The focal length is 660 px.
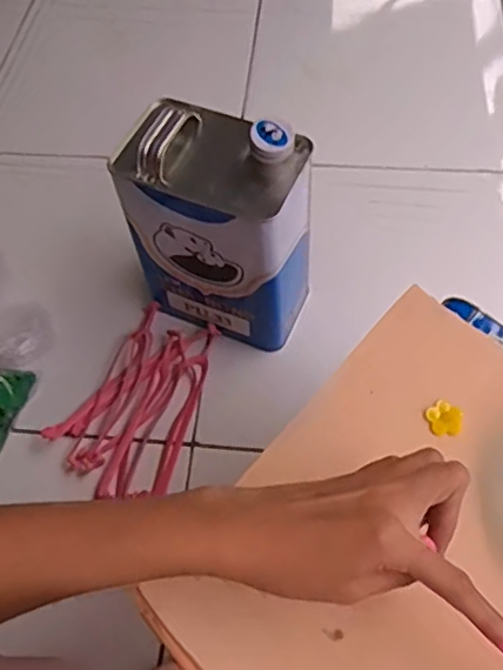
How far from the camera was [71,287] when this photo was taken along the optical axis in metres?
0.775

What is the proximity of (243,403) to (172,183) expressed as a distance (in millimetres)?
267

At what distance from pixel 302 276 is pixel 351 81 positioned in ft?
1.909

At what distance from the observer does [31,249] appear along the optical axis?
80.3cm

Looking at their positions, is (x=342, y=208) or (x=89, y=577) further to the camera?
(x=342, y=208)

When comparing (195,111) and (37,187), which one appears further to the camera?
(37,187)

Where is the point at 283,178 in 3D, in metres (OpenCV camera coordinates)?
(0.028, -0.134, 0.550)

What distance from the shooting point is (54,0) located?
1.081 metres

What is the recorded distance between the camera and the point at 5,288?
0.758 m

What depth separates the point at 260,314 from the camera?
2.284 ft

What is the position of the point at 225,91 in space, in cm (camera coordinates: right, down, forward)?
(-3.8, -35.0, 91.2)

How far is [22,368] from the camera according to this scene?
0.713 meters

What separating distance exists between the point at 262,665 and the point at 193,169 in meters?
0.394

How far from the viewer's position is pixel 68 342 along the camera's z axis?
82.5 cm

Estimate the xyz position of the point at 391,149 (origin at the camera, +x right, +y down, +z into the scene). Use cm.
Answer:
(23.6, -31.0, 107.5)

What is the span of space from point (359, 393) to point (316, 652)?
15.3 centimetres

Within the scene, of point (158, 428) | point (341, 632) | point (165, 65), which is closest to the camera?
point (341, 632)

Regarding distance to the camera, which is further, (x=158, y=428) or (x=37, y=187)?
(x=37, y=187)

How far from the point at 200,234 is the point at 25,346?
0.818 feet

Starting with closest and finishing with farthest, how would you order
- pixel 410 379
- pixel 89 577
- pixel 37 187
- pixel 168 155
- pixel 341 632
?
pixel 89 577
pixel 341 632
pixel 410 379
pixel 168 155
pixel 37 187

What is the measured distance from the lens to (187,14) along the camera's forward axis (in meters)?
1.002

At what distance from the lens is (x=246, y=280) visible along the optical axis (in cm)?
62.2

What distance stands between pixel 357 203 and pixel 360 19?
26.90 inches
